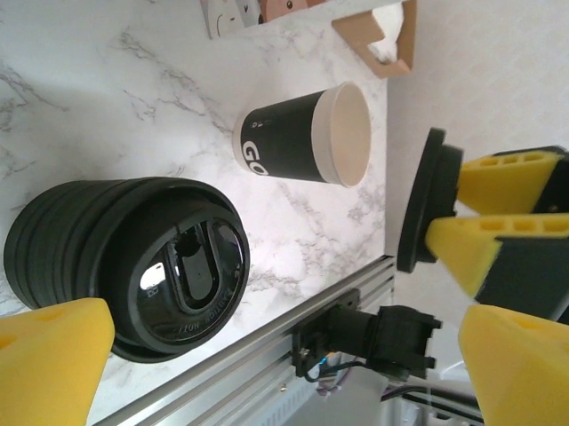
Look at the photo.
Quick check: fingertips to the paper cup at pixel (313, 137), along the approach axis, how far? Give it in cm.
Around 19.4 cm

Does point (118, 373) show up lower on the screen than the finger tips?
Yes

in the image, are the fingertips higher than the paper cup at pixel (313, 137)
No

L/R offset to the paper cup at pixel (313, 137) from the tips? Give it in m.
0.019 m right

